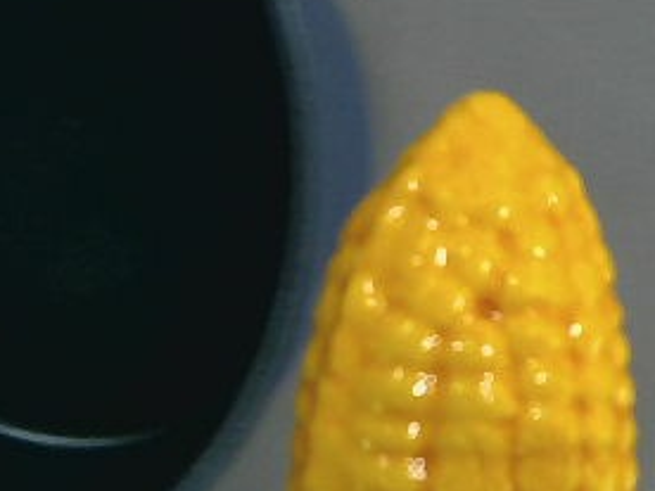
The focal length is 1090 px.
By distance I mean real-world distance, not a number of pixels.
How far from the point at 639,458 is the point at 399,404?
165mm

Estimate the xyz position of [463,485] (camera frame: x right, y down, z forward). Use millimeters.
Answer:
(15, 25, 118)

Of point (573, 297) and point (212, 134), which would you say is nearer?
point (573, 297)

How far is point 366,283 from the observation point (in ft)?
0.407

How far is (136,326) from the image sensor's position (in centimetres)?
28.1

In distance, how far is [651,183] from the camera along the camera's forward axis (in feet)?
0.829

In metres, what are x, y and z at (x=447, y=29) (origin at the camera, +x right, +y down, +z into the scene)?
(0.029, -0.052, 0.259)

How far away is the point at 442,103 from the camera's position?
0.857 feet

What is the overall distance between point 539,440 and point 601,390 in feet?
0.034

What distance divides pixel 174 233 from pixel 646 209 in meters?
0.115

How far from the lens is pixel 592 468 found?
0.121 meters

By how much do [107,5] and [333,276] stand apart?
16.8 cm

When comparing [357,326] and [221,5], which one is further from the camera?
[221,5]

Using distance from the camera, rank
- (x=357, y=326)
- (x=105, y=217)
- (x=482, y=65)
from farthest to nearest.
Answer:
(x=105, y=217), (x=482, y=65), (x=357, y=326)

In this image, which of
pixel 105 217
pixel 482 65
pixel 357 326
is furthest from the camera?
pixel 105 217

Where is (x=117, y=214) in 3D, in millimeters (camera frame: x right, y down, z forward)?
(-54, -8, 280)

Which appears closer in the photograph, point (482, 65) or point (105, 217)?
point (482, 65)

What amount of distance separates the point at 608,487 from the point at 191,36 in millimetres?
180

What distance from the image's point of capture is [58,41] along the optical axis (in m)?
0.279

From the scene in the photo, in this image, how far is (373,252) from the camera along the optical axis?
0.125 m

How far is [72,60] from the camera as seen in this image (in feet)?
0.913

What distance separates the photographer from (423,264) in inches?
4.82
